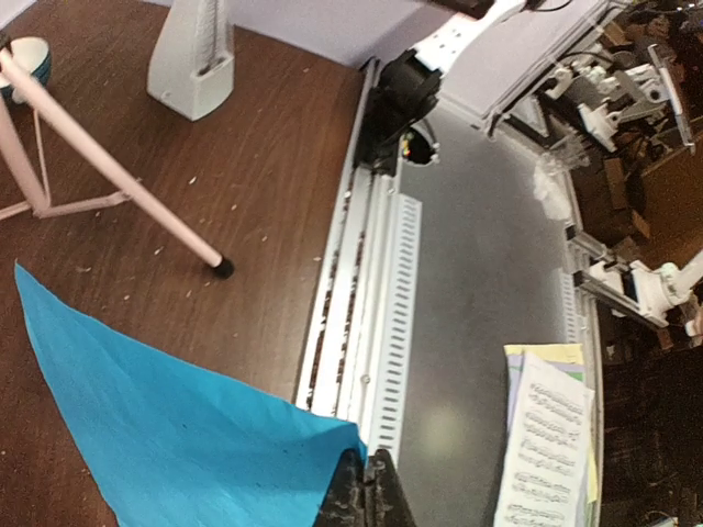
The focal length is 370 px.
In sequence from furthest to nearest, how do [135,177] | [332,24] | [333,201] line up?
[332,24] → [333,201] → [135,177]

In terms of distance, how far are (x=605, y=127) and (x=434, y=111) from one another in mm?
798

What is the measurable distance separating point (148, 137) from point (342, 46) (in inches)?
17.16

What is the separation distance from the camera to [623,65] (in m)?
0.520

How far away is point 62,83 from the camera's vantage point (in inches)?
14.65

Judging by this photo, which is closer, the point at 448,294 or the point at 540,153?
the point at 448,294

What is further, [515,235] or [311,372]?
[515,235]

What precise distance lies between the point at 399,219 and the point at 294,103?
0.809 ft

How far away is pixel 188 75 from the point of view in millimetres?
388

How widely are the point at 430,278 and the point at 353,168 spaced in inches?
7.64

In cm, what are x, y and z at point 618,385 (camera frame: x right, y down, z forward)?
(73.4, 31.6, 84.4)

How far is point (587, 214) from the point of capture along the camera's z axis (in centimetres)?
230.8

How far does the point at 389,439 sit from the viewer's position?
39.3 centimetres

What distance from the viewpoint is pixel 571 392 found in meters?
0.538

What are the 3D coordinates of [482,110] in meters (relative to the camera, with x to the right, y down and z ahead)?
(0.269, -0.363, 0.733)

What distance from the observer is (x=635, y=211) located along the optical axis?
2.007 meters

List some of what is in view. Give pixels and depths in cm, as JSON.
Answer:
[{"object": "metronome", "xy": [199, 66], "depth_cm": 39.0}]

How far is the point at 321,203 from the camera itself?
0.480 m
